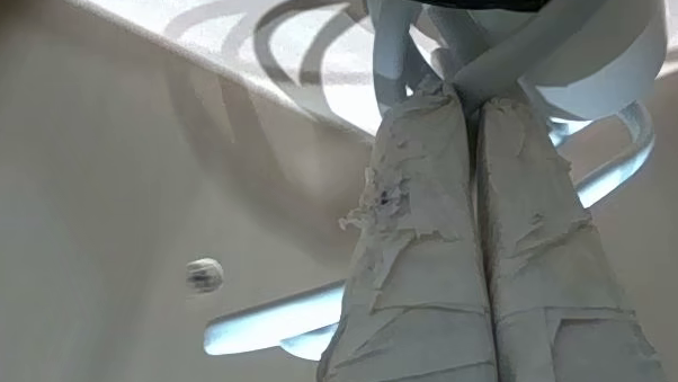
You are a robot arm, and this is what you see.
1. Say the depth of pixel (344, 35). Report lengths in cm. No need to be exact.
Approximately 18 cm
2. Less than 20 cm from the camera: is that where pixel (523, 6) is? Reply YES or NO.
YES
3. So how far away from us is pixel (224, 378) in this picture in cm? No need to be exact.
Approximately 17 cm
